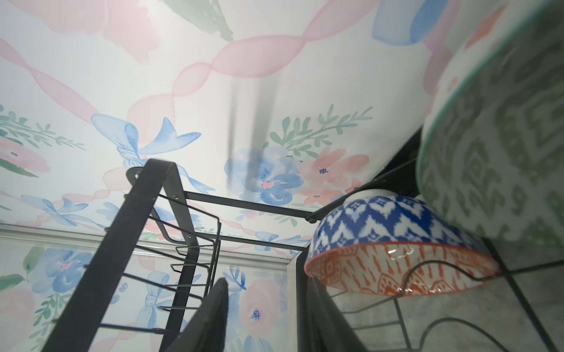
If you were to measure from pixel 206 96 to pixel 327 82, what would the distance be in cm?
13.5

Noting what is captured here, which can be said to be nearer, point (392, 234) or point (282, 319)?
point (392, 234)

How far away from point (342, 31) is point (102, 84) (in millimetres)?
264

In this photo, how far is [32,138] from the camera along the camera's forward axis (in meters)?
0.311

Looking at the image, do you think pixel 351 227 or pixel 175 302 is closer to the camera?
pixel 351 227

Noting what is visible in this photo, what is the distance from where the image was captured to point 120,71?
0.710ft

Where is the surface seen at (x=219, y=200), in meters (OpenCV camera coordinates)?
(-0.048, 0.022, 0.199)

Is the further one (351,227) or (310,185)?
(310,185)

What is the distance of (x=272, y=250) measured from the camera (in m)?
0.609

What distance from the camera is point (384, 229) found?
0.111m

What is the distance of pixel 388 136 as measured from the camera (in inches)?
9.76

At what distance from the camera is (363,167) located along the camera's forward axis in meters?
0.293

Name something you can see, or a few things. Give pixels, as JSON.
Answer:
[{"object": "grey-green patterned bowl", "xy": [503, 158]}]

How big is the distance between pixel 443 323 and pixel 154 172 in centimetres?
22.7

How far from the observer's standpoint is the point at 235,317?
574 mm

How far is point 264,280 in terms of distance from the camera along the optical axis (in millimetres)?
635

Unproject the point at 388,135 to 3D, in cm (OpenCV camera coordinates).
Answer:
(15.2, -4.9, 24.6)

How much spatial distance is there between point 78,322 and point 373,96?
0.899 ft
